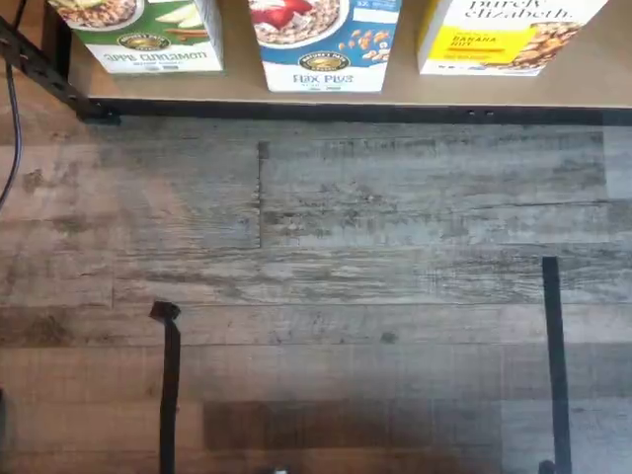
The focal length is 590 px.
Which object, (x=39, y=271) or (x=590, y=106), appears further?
(x=39, y=271)

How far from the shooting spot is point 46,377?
2.366 feet

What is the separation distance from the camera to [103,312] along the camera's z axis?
0.725 metres

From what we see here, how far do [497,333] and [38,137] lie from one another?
2.002 feet

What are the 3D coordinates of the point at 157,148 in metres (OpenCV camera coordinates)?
(-0.206, -0.122, 0.738)

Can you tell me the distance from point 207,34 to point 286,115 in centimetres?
16.0

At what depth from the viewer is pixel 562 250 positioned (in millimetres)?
720

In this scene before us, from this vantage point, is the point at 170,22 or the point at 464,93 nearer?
the point at 170,22

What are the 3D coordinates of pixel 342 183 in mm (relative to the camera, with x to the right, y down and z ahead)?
(22, -79, 730)

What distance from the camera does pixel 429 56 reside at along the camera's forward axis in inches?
24.09

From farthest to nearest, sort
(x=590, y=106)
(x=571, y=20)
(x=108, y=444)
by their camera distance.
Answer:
(x=108, y=444)
(x=590, y=106)
(x=571, y=20)

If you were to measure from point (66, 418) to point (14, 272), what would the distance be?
188mm

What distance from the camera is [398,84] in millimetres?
662

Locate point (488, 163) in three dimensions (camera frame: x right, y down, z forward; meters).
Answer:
(0.201, -0.103, 0.730)

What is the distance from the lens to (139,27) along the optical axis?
0.549 meters

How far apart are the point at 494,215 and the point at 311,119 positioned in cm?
25.2

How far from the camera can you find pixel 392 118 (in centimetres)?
71.4

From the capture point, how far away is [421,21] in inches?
26.08

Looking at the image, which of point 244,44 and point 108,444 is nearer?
point 244,44

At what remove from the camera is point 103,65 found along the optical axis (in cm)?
62.9

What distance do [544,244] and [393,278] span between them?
0.186 meters

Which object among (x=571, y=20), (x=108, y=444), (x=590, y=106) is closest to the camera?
(x=571, y=20)

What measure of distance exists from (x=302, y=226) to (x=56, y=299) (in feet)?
1.020
